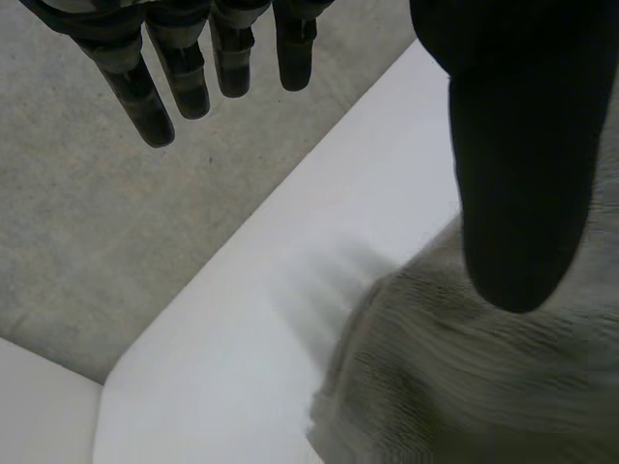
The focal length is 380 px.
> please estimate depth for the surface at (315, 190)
The depth is 0.490 meters.
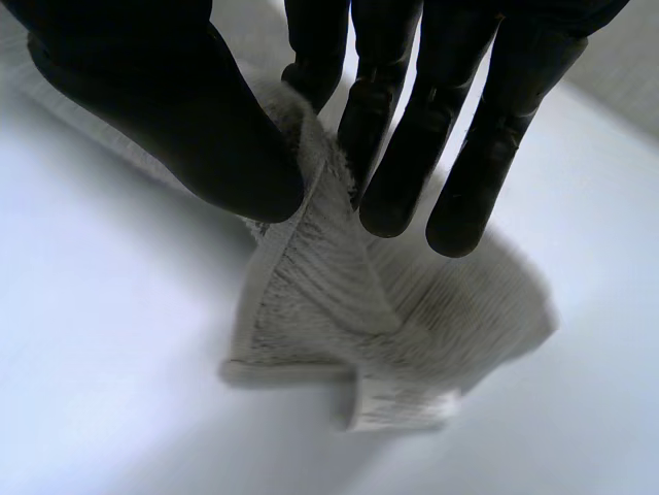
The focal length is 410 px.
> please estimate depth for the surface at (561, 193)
The depth is 0.425 meters.
